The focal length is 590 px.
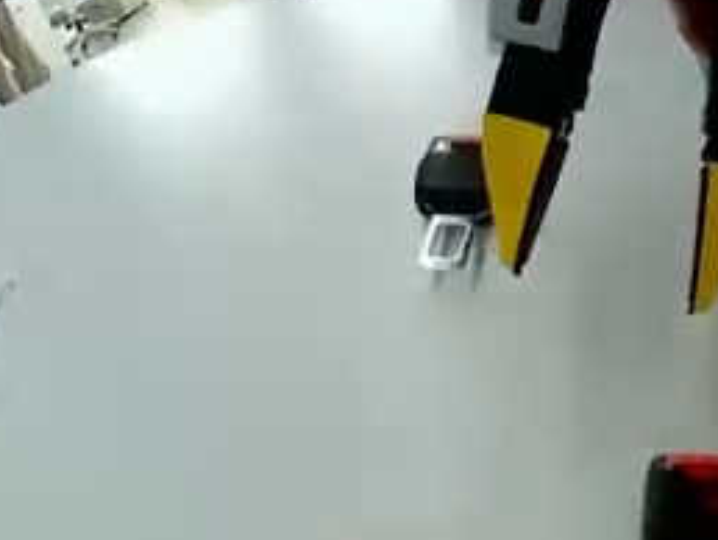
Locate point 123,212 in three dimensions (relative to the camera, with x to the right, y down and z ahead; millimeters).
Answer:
(-166, -48, 395)

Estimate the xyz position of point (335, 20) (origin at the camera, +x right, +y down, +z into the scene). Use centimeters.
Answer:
(-3.1, -23.8, 52.5)

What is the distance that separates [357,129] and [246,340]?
0.164m

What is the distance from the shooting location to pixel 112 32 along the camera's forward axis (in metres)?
3.682

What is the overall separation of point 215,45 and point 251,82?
144 millimetres

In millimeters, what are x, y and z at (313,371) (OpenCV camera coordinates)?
(-20, 43, 249)

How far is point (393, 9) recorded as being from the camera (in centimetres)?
51.1

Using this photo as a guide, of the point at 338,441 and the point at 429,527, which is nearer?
the point at 429,527

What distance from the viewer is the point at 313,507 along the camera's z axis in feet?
0.674

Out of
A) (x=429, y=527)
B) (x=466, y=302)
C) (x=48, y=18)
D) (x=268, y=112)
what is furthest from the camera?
(x=48, y=18)

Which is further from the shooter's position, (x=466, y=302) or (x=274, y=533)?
(x=466, y=302)

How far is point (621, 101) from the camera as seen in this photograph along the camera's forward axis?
0.329 meters

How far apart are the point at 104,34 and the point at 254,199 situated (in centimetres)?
416.9

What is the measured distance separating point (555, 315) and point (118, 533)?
21.0 centimetres

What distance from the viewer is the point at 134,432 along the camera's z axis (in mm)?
258

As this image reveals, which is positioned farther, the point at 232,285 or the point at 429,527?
the point at 232,285

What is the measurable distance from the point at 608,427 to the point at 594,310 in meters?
0.055

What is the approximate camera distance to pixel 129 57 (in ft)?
2.207

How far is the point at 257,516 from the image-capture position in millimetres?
210

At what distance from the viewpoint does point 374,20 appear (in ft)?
1.644

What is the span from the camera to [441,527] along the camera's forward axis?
186 mm

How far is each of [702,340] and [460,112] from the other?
209 mm

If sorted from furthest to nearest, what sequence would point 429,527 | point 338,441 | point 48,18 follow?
point 48,18 → point 338,441 → point 429,527
